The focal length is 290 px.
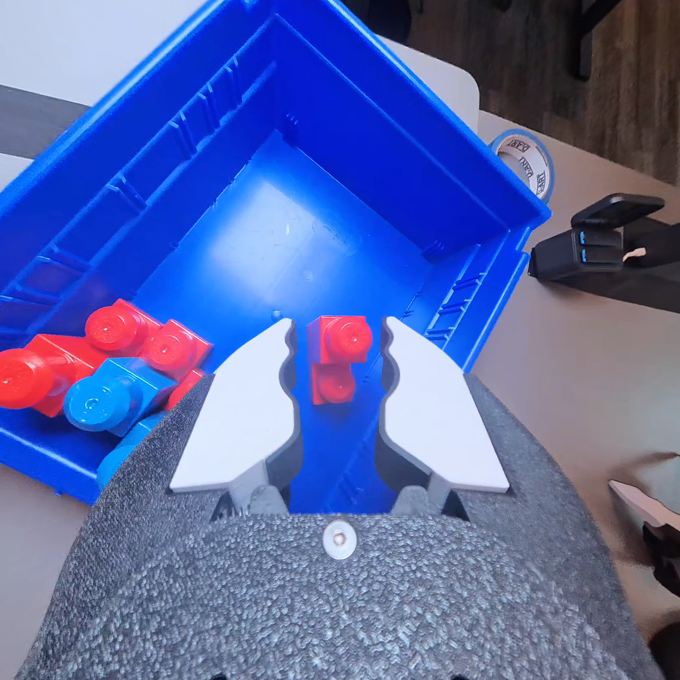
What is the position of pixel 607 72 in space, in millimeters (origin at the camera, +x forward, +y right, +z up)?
(1437, 1346, 1348)

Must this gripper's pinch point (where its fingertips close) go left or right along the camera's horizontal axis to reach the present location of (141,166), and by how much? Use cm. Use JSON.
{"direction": "left", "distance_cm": 10.4}

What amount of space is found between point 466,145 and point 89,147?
0.638 ft

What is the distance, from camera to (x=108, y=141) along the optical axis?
12.8cm

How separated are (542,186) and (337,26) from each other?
0.306m

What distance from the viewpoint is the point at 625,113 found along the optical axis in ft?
4.786

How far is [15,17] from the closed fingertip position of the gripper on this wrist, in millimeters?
317

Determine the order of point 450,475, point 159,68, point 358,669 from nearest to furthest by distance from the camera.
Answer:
point 358,669
point 450,475
point 159,68

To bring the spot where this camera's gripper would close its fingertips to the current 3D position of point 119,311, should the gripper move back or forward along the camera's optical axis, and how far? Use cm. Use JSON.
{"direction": "forward", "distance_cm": 2.8}

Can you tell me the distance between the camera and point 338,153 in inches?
8.94

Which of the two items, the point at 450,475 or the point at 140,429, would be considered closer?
the point at 450,475

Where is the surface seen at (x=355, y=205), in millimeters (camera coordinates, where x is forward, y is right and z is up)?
(255, 14, 120)

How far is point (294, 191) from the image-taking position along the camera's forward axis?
0.791 ft

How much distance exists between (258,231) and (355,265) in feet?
0.282

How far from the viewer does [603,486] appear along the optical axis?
0.369 metres

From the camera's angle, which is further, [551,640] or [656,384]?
[656,384]

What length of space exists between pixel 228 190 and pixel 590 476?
520 millimetres

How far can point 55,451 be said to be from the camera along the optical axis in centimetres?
15.3

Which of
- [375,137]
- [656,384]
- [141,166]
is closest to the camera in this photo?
[141,166]

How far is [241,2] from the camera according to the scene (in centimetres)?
14.2

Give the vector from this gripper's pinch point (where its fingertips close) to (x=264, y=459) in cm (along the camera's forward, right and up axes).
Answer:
(-7.8, -1.7, -3.6)

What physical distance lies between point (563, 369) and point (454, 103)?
330 millimetres

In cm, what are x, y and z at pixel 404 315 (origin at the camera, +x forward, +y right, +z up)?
(26.1, 5.9, 2.3)

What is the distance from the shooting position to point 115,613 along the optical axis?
4.2 centimetres

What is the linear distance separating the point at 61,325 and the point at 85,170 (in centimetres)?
9.0

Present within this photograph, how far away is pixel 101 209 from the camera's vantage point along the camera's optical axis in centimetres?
14.4

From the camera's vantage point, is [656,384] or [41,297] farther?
[656,384]
